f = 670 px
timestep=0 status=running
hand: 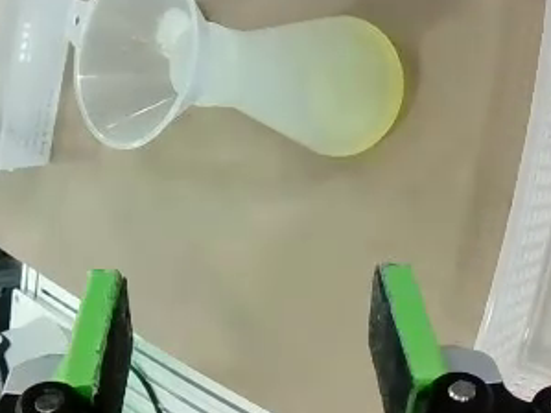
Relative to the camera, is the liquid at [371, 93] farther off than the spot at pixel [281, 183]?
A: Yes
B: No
B
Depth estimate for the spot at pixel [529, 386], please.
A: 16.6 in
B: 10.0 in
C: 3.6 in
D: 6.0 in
A
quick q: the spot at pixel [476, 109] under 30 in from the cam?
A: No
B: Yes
B
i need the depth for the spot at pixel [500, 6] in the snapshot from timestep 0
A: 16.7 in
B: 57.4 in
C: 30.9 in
A
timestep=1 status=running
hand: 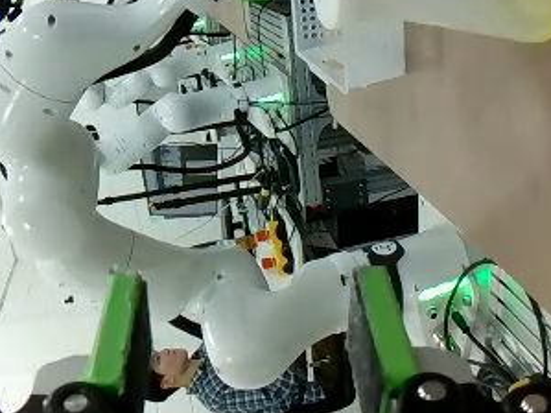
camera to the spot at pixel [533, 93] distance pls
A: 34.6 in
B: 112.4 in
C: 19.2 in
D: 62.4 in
C
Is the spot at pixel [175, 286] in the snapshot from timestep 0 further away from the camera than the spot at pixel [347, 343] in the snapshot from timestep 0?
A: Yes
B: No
A
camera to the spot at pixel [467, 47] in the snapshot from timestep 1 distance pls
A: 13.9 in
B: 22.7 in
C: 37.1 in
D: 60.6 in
B
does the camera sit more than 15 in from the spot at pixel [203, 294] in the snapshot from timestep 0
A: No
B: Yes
B
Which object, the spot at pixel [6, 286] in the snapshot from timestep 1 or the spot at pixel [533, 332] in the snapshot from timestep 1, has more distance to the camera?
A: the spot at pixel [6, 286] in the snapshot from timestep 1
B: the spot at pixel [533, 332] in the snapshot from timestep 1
A
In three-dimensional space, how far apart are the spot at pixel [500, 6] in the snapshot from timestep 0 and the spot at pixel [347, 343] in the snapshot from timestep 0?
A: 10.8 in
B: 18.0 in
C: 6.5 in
A
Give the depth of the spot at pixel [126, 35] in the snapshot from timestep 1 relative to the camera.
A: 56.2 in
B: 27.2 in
B
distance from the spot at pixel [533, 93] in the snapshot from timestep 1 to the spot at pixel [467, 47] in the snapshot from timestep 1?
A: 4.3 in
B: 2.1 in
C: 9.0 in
A
